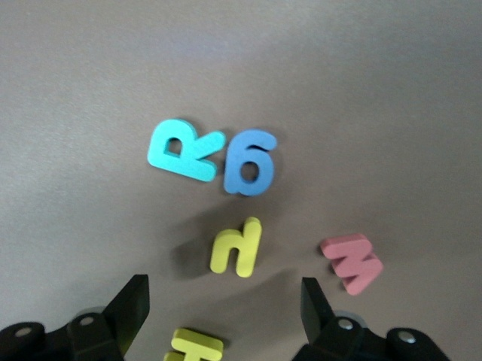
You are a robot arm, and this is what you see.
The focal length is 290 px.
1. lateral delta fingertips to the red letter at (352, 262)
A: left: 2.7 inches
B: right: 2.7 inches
B: right: 2.7 inches
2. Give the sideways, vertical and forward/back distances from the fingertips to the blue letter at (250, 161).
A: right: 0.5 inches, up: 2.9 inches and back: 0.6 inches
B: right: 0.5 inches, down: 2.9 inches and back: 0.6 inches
A: right: 0.5 inches, up: 2.9 inches and back: 0.6 inches
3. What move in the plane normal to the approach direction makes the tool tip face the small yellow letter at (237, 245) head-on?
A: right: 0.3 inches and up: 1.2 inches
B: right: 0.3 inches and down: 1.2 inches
A: right: 0.3 inches and up: 1.2 inches
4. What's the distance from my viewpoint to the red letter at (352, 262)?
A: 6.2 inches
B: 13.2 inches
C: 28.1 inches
A: 6.2 inches
